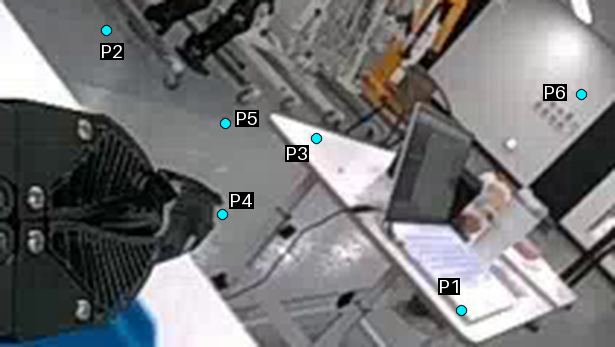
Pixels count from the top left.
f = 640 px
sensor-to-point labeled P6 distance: 26.2 feet
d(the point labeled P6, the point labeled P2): 21.6 feet
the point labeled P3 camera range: 4.5 feet
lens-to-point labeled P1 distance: 3.5 feet
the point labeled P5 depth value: 10.8 feet
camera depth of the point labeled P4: 8.3 feet
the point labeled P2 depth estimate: 10.5 feet
